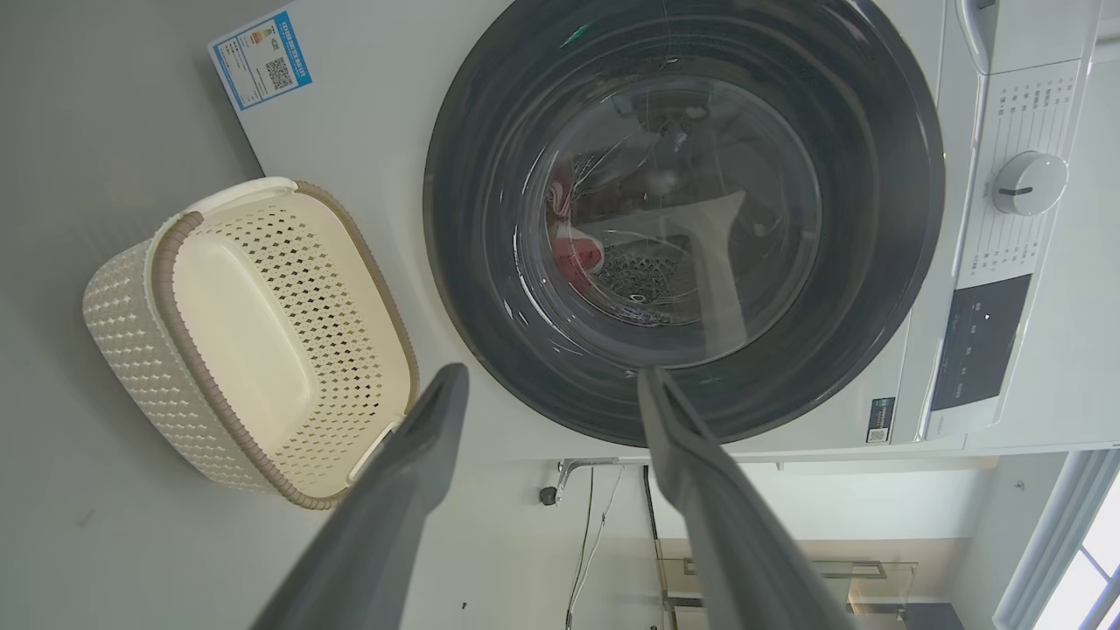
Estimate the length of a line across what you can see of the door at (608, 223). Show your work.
Physical span ≈ 43.3 cm
Edges: (425, 223), (940, 223)
Apparent span = 940 − 425 = 515 px
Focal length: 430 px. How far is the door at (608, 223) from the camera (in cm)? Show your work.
Depth = focal length × physical span / apparent span = 430 × 43.3 / 515 = 36.2 cm
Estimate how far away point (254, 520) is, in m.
0.437
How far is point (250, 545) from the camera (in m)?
0.428
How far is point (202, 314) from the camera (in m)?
0.404
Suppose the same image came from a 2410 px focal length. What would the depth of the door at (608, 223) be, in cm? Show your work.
Depth = focal length × physical span / apparent span = 2410 × 43.3 / 515 = 202.6 cm
